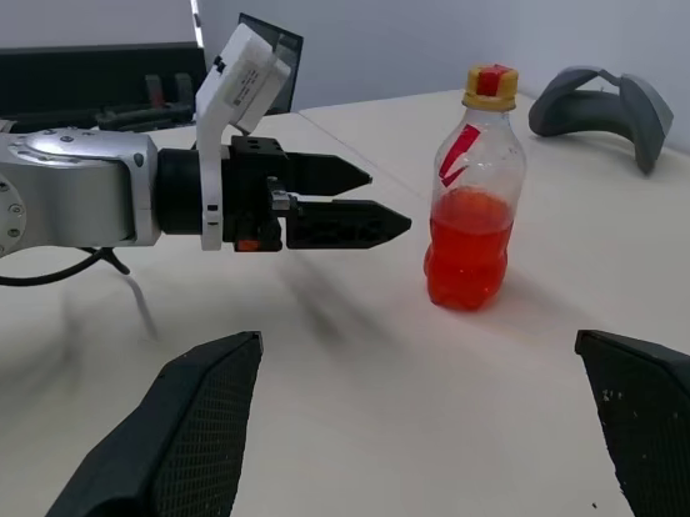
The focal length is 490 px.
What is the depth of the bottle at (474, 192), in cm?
31.7
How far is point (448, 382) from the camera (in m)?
0.302
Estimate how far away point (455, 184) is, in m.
0.306
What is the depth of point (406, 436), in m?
0.269
